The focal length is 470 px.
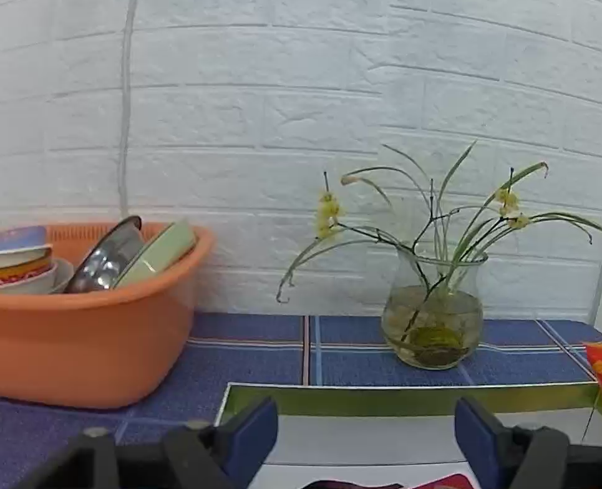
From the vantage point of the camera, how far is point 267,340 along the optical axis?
20.33 inches

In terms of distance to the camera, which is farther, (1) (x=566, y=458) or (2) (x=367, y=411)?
(2) (x=367, y=411)

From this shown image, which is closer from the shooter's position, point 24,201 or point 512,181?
point 512,181

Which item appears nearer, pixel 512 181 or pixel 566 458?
pixel 566 458

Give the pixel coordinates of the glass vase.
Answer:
(433, 307)

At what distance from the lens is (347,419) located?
288 mm

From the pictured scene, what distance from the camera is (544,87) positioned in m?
0.511

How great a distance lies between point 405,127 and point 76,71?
1.403ft

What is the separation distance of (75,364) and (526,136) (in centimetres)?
55.3

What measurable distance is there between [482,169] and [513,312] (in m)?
0.203

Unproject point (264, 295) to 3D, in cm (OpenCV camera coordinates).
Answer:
(-4.6, 6.4, 58.8)

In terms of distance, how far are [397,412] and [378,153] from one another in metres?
0.338

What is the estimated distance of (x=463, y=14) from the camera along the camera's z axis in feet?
1.624

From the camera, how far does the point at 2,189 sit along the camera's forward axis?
0.563m

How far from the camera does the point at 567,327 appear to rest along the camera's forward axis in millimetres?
555

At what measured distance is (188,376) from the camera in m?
0.432

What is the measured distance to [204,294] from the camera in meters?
0.591

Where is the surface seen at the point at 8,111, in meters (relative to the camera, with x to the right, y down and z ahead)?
(-0.415, -0.191, 0.537)

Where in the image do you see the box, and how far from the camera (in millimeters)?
(404, 400), 287 millimeters
